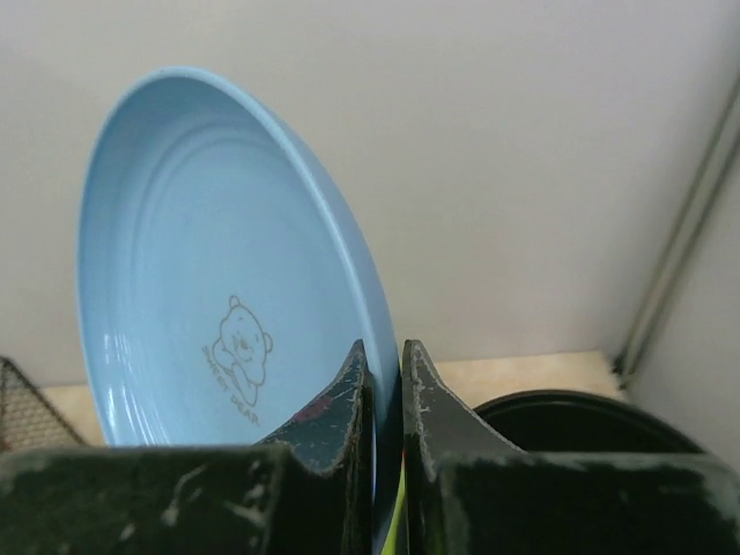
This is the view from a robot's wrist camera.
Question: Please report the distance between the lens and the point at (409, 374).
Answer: 11.2 cm.

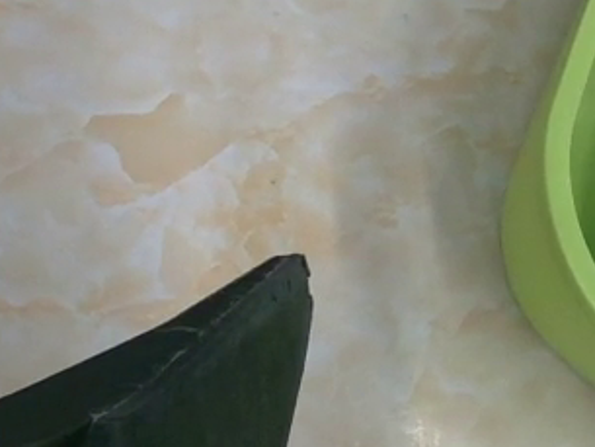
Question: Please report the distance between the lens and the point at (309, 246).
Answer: 28.9 cm.

